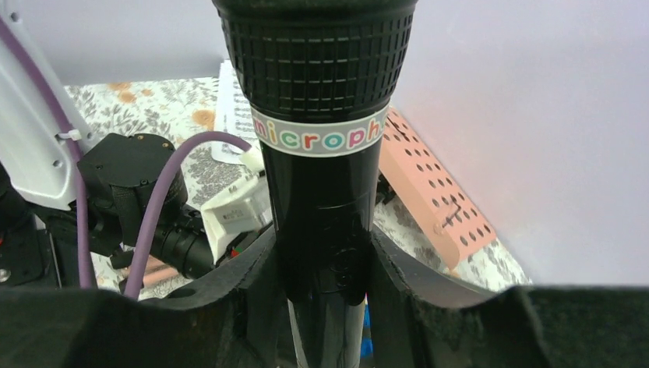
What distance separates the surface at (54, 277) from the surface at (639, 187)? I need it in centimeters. Approximately 83.3 centimeters
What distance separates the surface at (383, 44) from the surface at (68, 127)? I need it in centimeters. Approximately 27.7 centimeters
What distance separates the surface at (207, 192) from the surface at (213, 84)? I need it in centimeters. Approximately 28.0 centimeters
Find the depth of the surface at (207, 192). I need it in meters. Approximately 0.561 meters
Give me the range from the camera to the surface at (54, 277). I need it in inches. Approximately 16.4 inches
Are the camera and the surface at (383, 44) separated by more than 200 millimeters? Nope
